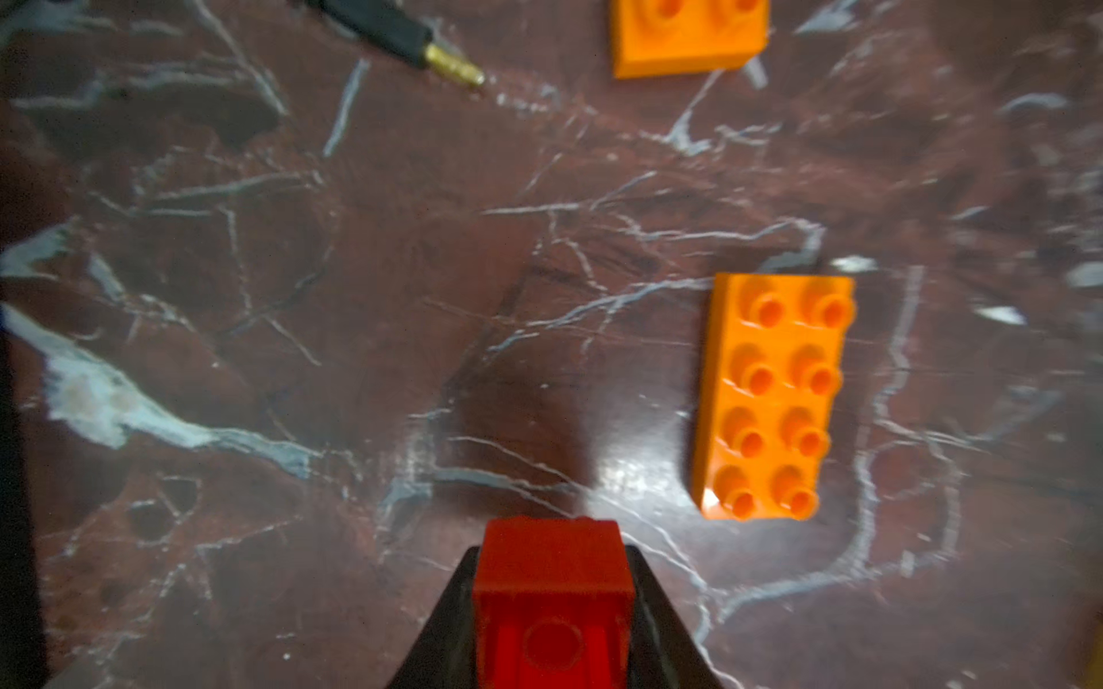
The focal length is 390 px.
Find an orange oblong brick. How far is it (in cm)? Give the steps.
Position in the image: (774, 394)
Edges: (755, 519), (786, 275)
Size in pixels = √((786 - 755)² + (519 - 275)²) = 246 px
Physical size ≈ 6.0 cm
Distance from the camera = focal length · physical size / size in pixels = 390 · 6.0 / 246 = 9.5 cm
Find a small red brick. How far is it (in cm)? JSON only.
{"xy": [552, 595], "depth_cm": 7.2}
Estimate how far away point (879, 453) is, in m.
0.119
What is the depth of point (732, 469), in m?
0.105
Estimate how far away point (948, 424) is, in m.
0.118
